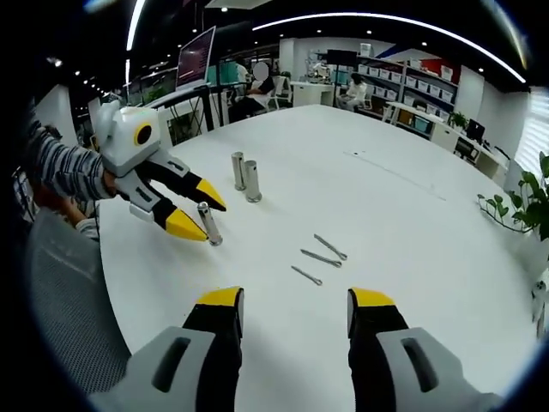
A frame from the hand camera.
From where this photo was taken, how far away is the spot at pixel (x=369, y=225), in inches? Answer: Maybe 10.0 in.
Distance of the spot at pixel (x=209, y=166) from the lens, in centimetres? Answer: Approximately 38.3 cm.
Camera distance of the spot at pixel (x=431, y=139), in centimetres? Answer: It's 180.5 cm away.
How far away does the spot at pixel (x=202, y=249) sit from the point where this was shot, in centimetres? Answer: Maybe 21.8 cm.
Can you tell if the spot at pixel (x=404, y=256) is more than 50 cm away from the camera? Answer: nope
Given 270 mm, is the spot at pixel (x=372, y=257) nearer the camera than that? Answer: yep
